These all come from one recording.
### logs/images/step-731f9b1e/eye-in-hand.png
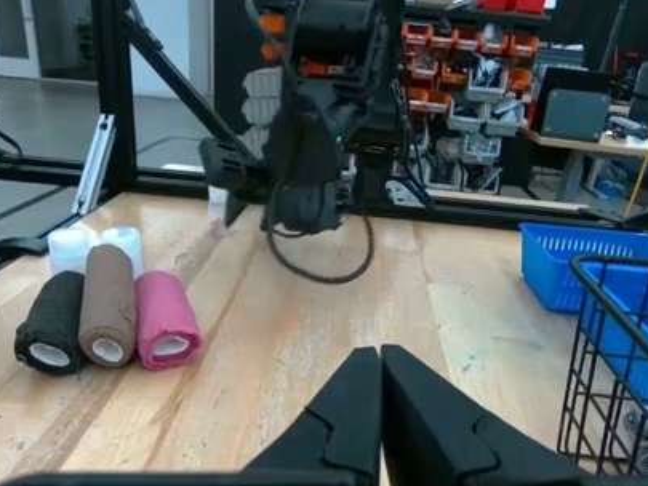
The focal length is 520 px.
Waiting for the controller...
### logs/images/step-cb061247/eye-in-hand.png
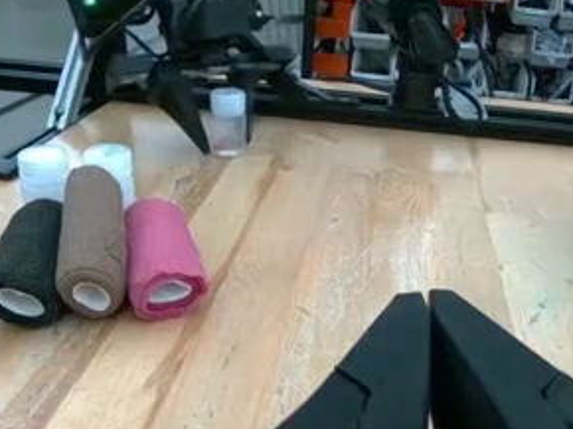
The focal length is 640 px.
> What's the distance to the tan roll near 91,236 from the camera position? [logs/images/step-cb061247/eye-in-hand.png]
~37.3 centimeters.
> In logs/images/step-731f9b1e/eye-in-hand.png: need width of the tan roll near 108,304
~3.6 centimeters.
